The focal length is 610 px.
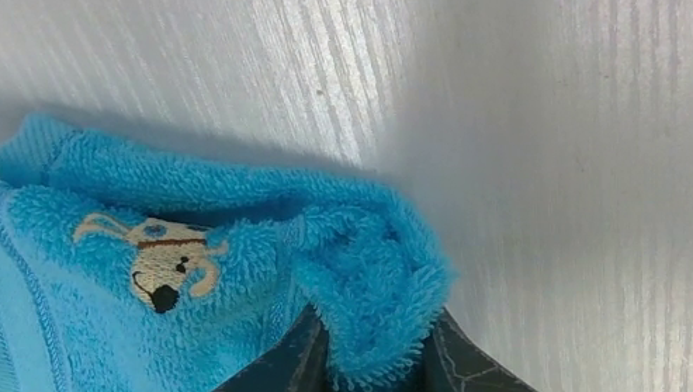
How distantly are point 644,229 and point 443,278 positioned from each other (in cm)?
5.2

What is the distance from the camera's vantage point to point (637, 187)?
0.133 m

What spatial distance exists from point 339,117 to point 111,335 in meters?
0.078

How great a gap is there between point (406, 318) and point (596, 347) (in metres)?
0.072

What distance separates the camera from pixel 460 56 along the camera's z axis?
0.421 feet

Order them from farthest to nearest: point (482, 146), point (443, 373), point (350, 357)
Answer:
1. point (482, 146)
2. point (350, 357)
3. point (443, 373)

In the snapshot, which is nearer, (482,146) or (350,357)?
(350,357)

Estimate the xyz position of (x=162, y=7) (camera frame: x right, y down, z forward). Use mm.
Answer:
(-40, -41, 138)

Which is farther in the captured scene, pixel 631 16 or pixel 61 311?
pixel 61 311

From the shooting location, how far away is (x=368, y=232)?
5.33 inches

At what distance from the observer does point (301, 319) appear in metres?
0.122

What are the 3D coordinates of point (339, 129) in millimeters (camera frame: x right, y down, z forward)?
(-1, -15, 143)

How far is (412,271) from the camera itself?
0.418ft

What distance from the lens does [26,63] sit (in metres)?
0.153

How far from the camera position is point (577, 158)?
13.4cm

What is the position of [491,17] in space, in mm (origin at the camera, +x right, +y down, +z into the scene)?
(29, -36, 123)

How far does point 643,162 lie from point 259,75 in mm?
88

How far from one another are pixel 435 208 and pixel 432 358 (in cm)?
5.2

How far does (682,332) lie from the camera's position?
0.151 meters

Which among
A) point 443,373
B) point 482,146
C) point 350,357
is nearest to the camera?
point 443,373

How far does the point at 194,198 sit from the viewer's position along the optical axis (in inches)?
5.74

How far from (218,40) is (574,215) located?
0.091 m
